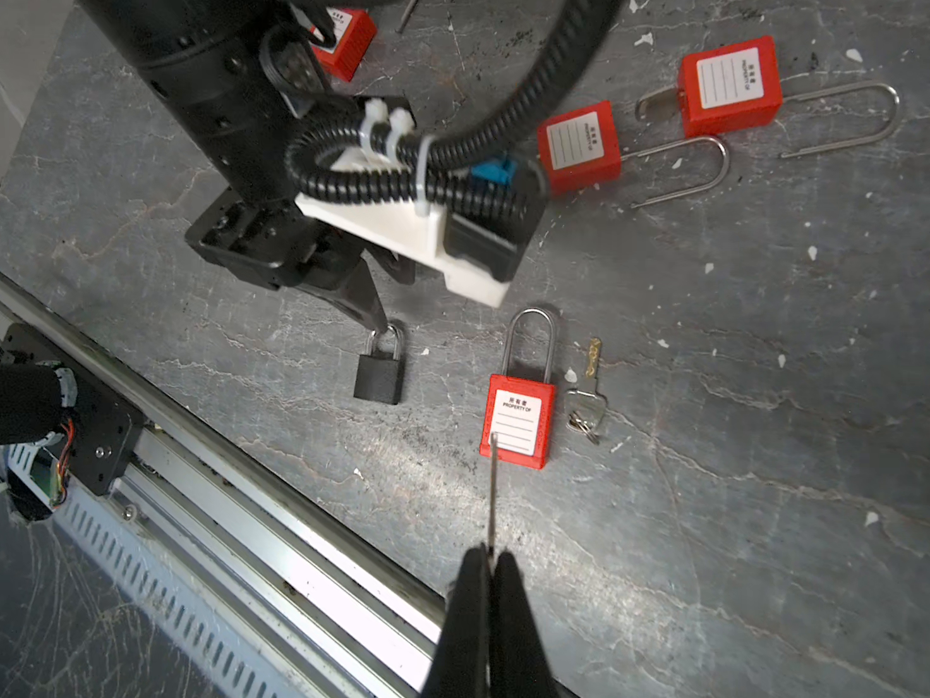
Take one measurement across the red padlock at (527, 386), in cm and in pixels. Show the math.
True size ≈ 3.8 cm
Endpoints: (490, 381), (555, 391)
Size in the image = √((555 − 490)² + (391 − 381)²) = 66 px
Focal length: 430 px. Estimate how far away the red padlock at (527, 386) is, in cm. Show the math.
Distance = focal length × true size / size in the image = 430 × 3.8 / 66 = 24.8 cm
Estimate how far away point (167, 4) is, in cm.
13.0
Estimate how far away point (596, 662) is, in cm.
23.7
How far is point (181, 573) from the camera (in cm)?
32.4
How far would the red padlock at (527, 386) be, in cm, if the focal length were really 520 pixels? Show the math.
Distance = focal length × true size / size in the image = 520 × 3.8 / 66 = 29.9 cm
